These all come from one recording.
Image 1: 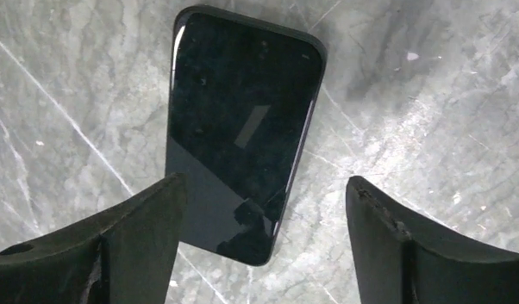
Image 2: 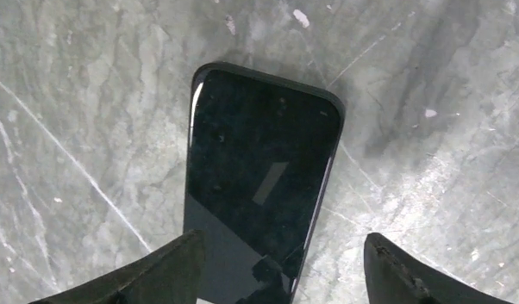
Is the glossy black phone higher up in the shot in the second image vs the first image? No
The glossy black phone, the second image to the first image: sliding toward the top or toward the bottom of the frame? Toward the top
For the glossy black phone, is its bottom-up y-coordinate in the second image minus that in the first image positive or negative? Negative
